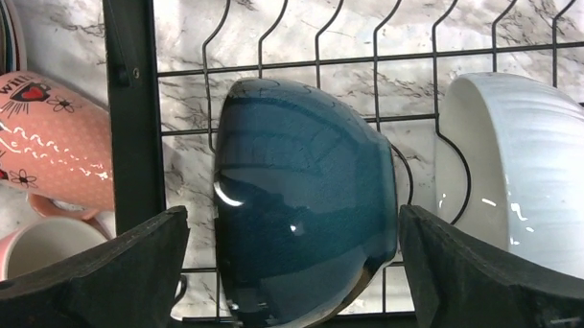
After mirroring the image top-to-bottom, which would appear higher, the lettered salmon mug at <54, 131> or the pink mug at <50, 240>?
the pink mug
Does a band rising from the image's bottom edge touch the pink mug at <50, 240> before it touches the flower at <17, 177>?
yes
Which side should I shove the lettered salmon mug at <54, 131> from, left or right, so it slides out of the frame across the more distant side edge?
left
